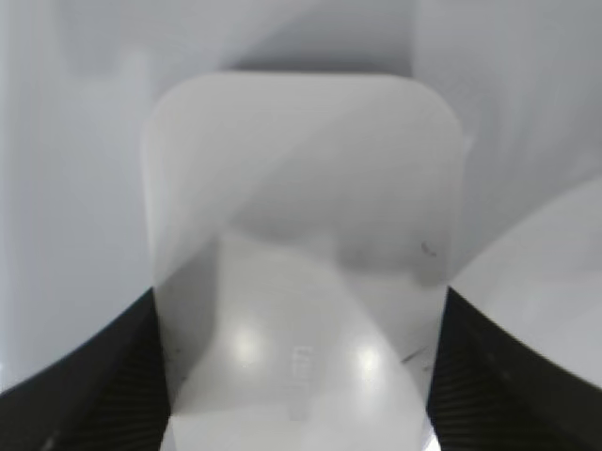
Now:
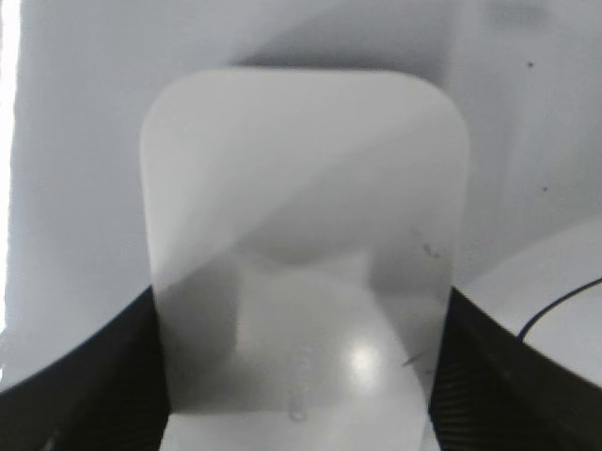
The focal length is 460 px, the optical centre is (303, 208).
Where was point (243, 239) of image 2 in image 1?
out of view
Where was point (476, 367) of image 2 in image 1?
on the gripper
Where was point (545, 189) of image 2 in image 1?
hidden
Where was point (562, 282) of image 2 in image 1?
hidden
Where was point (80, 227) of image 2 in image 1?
hidden
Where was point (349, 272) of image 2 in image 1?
out of view
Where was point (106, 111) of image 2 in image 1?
hidden
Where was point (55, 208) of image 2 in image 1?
hidden
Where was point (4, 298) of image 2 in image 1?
out of view
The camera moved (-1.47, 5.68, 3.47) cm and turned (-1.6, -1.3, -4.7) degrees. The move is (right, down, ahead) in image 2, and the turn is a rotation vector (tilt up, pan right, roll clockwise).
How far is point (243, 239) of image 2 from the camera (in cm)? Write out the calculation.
Same point in image 1: out of view, so can't triangulate
Depth by eye ≈ 9.1 cm
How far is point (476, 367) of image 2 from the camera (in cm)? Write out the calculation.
Same point in image 1: it moves with the camera, so can't triangulate
Depth by eye ≈ 8.4 cm
